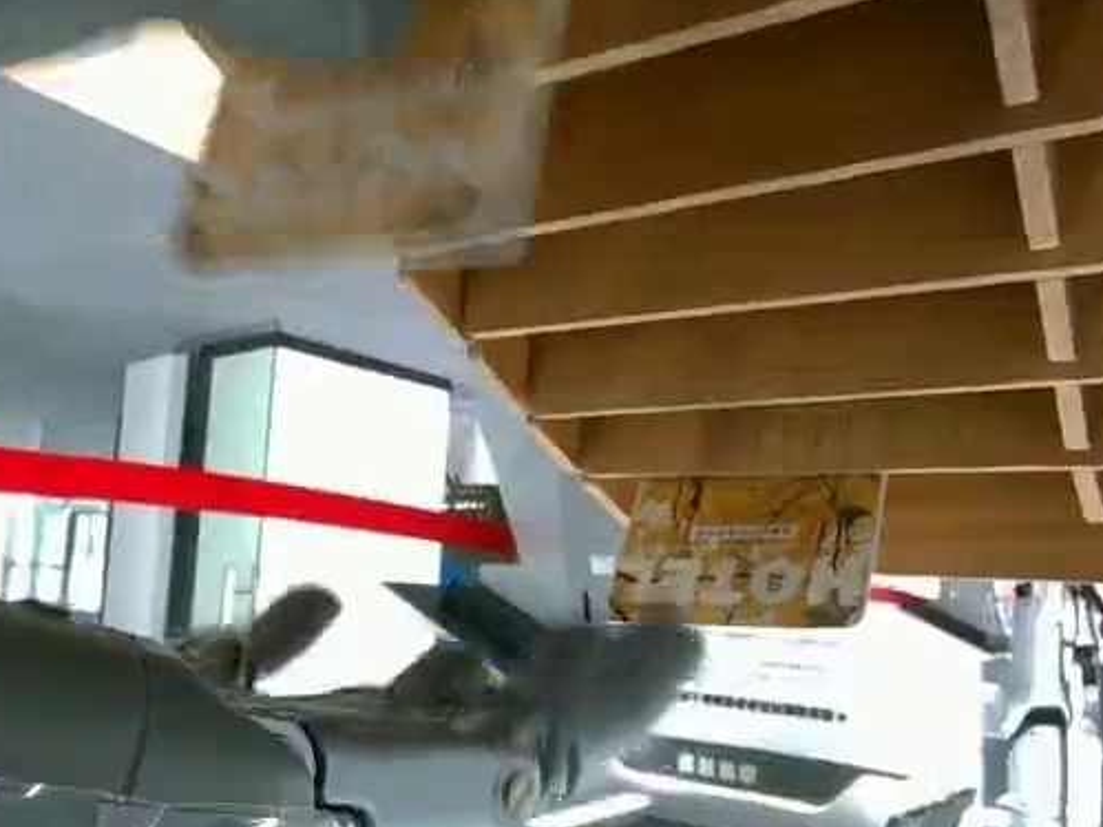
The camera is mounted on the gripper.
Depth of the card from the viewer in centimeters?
19
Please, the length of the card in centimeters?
5
